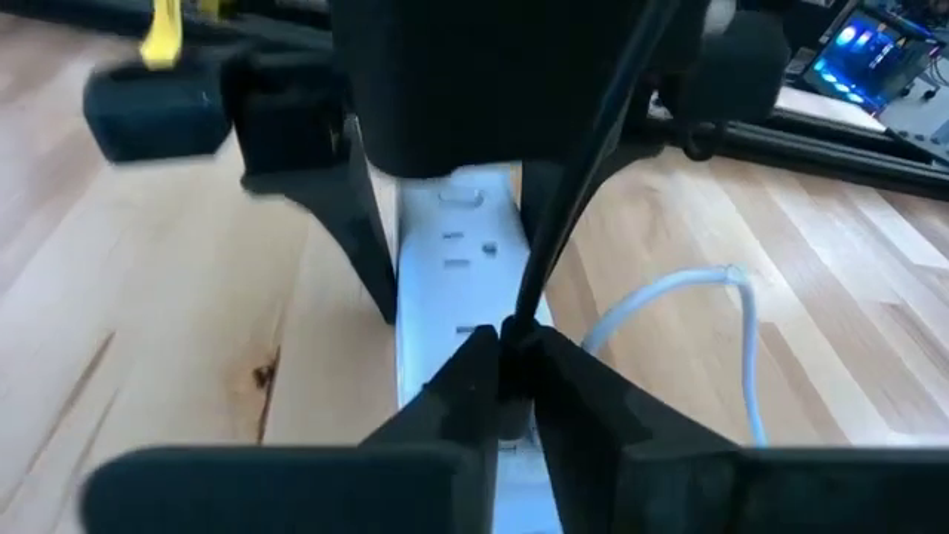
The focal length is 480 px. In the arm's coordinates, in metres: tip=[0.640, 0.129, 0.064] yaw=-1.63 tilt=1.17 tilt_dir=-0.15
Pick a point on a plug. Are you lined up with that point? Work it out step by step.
Plug: pixel (510, 330)
Going straight down, the gripper lands at: (459, 468)
Offset right in the picture ≈ -0.004 m
Offset up in the picture ≈ 0.000 m
Picture right, in the arm's axes = (cos(yaw), sin(yaw)) = (cos(-1.63), sin(-1.63)) = (-0.059, -0.998)
Picture up, in the arm's axes = (-sin(yaw), cos(yaw)) = (0.998, -0.059)
Move = offset right · picture right + offset up · picture up = -0.004 · (-0.059, -0.998) + 0.000 · (0.998, -0.059) = (0.000, 0.004) m
New position = tip + move = (0.640, 0.129) + (0.000, 0.004) = (0.640, 0.133) m
Distance to move = √(0.000² + 0.004²) = 0.004 m
Lined up (within 0.02 m)? 0.004 < 0.02, so yes
